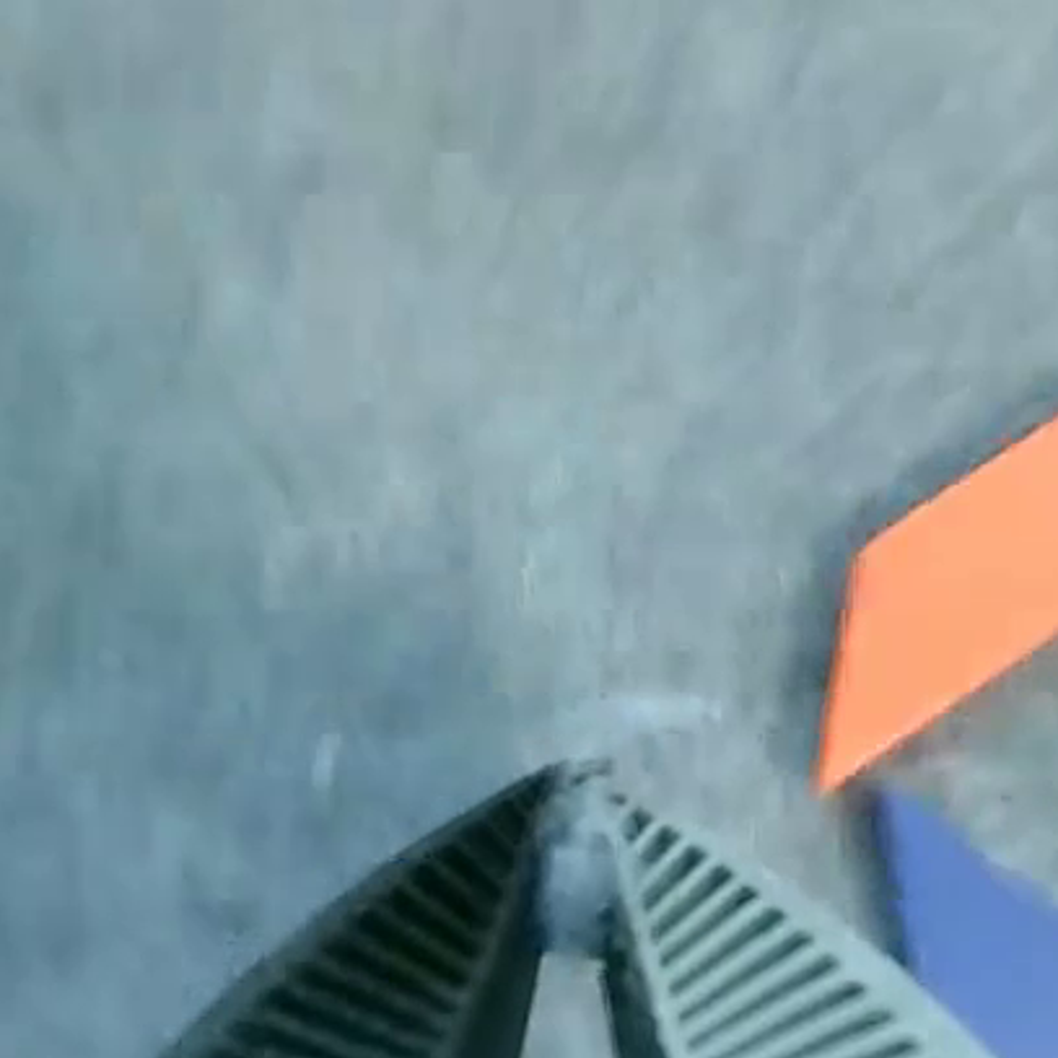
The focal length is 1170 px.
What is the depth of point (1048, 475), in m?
0.16
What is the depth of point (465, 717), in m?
0.18
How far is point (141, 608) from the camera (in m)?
0.18
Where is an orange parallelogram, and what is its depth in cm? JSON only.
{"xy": [1028, 543], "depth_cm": 16.2}
